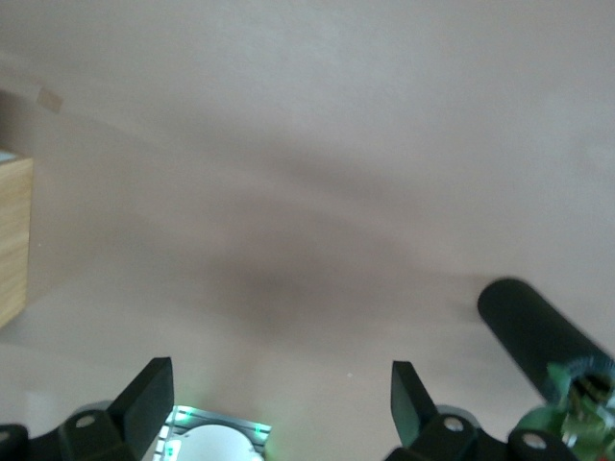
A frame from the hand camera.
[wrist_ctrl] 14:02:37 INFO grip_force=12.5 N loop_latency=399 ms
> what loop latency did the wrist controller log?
It logged a loop latency of 399 ms.
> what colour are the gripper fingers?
Black
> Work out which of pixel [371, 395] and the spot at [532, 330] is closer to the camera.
the spot at [532, 330]
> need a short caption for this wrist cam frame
Gripper over a pale, shiny surface
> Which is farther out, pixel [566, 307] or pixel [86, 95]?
pixel [566, 307]
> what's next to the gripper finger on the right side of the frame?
A dark cylinder with some shiny green material at its near end is next to it.
